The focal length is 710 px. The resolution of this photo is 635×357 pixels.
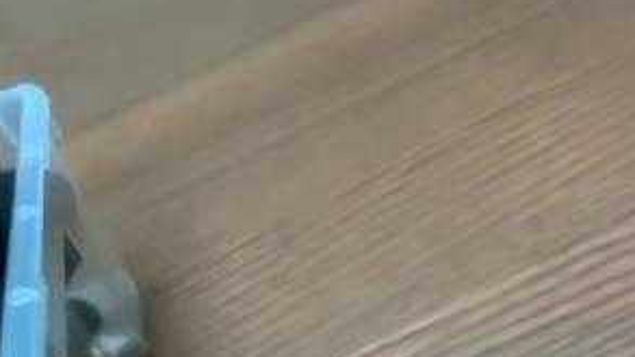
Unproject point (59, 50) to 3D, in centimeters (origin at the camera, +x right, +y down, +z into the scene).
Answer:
(-22.1, -10.9, 59.6)

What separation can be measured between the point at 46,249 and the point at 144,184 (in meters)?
0.27

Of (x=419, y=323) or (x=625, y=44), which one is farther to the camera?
(x=625, y=44)

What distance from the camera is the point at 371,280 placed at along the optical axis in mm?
358

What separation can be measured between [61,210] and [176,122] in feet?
0.91

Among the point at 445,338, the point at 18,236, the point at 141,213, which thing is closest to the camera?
the point at 18,236

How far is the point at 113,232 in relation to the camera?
18.87 inches

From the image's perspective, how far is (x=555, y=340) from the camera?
296 millimetres

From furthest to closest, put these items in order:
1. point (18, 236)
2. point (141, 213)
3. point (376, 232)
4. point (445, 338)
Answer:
point (141, 213) → point (376, 232) → point (445, 338) → point (18, 236)

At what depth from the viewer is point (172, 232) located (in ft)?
1.49

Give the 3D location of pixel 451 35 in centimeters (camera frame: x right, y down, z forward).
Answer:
(9.8, -10.4, 52.2)

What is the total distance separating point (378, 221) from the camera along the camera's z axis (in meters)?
0.39

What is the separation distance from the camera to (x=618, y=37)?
44.9cm

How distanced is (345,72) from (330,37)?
0.223 feet

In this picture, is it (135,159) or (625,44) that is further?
(135,159)

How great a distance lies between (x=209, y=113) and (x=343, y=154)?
6.11 inches

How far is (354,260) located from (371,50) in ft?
0.74

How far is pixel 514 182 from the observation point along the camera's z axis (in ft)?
1.24

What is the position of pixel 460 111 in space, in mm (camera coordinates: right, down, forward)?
(89, -42, 445)

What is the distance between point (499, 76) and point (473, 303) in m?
0.19

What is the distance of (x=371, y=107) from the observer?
485mm

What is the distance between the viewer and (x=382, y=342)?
325mm

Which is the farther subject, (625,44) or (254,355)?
(625,44)
